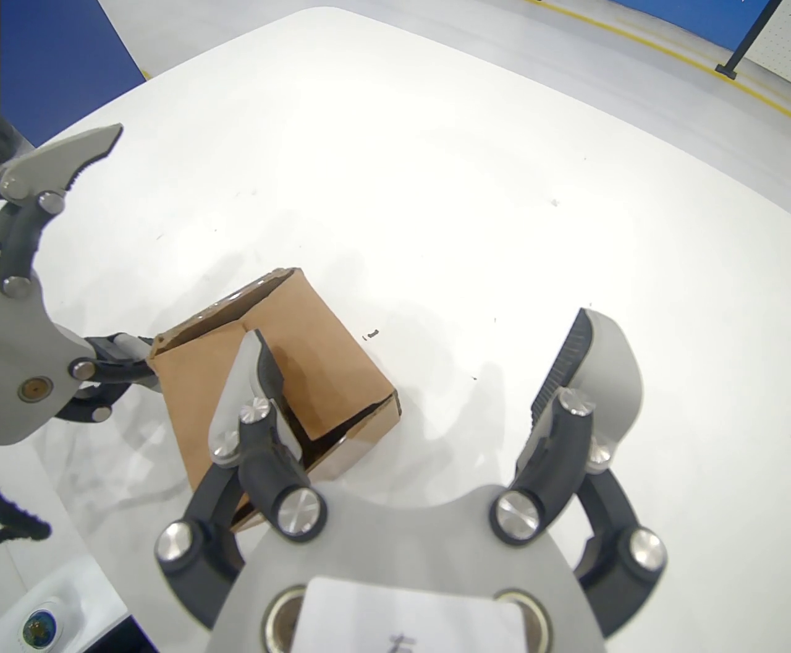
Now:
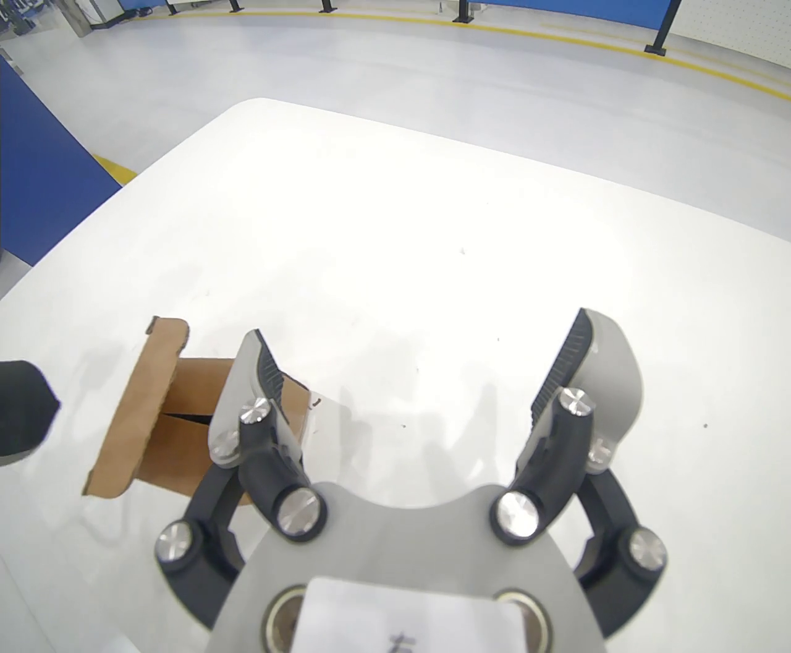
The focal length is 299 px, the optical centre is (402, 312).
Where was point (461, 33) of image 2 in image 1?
[530, 9]
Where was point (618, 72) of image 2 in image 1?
[686, 85]
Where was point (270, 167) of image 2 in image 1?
[336, 75]
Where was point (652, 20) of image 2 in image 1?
[729, 40]
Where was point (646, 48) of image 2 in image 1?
[717, 67]
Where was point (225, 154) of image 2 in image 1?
[286, 55]
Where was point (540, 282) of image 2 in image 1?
[639, 253]
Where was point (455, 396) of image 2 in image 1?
[535, 356]
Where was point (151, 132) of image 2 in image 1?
[188, 49]
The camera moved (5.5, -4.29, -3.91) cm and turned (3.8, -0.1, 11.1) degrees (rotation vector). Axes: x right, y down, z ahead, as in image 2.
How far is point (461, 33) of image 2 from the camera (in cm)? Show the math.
In image 1: (530, 9)
Lens distortion: too large to triangulate
Depth ~ 223.3 cm
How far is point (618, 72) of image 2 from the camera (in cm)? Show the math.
In image 1: (686, 85)
Lens distortion: too large to triangulate
Depth ~ 175.1 cm
